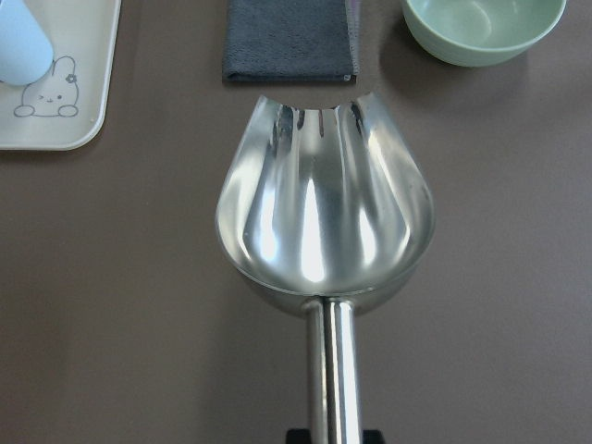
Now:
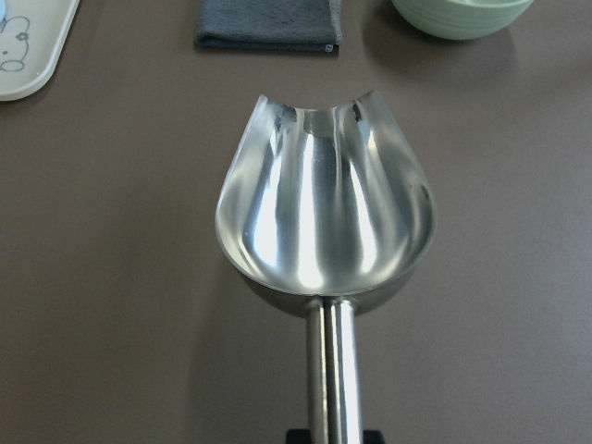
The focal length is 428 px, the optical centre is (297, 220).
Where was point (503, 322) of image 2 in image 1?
[483, 341]
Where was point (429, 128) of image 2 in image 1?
[437, 160]
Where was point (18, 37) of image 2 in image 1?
[67, 79]
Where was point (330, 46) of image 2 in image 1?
[348, 76]
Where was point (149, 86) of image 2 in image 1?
[187, 126]
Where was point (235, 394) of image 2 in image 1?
[272, 396]
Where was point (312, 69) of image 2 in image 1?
[331, 101]
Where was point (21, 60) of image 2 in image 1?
[74, 105]
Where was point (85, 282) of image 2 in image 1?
[154, 309]
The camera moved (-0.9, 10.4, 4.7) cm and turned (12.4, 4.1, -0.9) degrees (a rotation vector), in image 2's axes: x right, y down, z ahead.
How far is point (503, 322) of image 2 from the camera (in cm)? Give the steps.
Match in image 1: (483, 341)
Lens distortion: small
With the camera's turn undone = (483, 341) rotated by (-12.4, -4.1, 0.9) degrees = (460, 447)
Parallax in y = 447 - 322 = 125 px
Pixels from centre = 447 - 220 = 227 px
Depth = (focal length · move down - pixels from centre · move ahead) / parallax = (428 · 10.4 - 227 · 4.7) / 125 = (4451.2 - 1066.9) / 125 = 3384.3 / 125 = 27.1 cm
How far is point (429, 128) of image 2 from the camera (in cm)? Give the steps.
Match in image 1: (437, 160)
Lens distortion: small
With the camera's turn undone = (437, 160) rotated by (-12.4, -4.1, 0.9) degrees = (403, 255)
Parallax in y = 255 - 128 = 127 px
Pixels from centre = 255 - 220 = 35 px
Depth = (focal length · move down - pixels from centre · move ahead) / parallax = (428 · 10.4 - 35 · 4.7) / 127 = (4451.2 - 164.5) / 127 = 4286.7 / 127 = 33.8 cm
